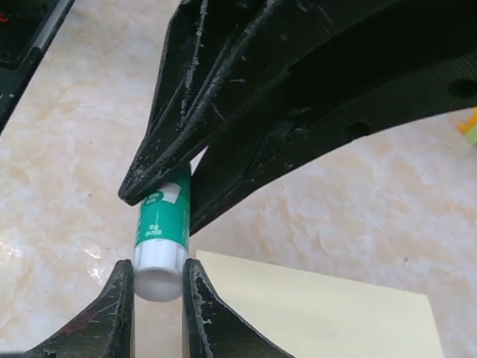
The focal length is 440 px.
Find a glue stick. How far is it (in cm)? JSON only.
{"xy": [164, 209], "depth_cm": 15.6}
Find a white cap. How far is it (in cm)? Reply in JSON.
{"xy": [161, 255], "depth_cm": 14.2}
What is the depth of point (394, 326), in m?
0.38
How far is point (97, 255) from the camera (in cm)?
34.9
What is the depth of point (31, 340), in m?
0.30
